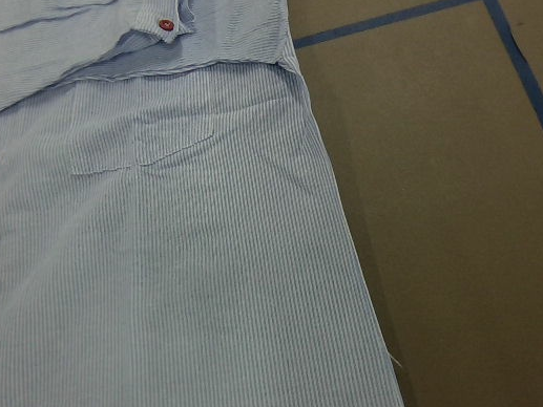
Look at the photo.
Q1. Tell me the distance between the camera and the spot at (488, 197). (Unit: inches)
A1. approximately 11.8 inches

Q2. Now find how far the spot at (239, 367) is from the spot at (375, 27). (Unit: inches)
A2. approximately 10.6 inches

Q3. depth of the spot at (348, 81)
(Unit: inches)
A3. approximately 14.2 inches

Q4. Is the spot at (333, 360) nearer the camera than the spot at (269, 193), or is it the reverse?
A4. the spot at (333, 360)

